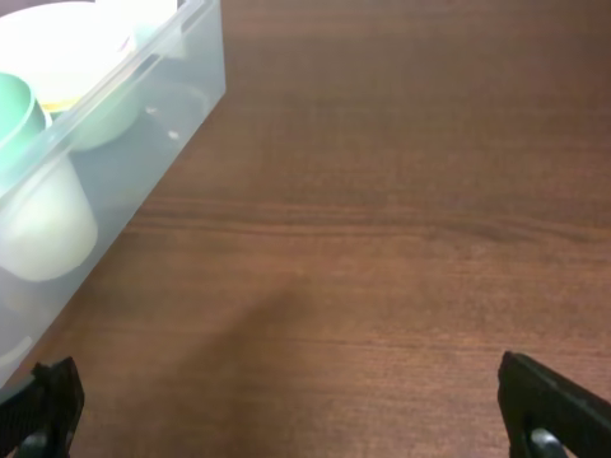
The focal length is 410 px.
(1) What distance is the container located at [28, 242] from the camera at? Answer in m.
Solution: 0.191
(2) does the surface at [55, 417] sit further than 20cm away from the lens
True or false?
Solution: False
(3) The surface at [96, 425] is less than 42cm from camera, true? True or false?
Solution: True
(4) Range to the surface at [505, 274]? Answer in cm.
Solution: 25.4
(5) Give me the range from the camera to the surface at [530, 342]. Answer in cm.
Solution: 22.7
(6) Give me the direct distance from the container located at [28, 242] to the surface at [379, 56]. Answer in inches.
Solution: 13.9
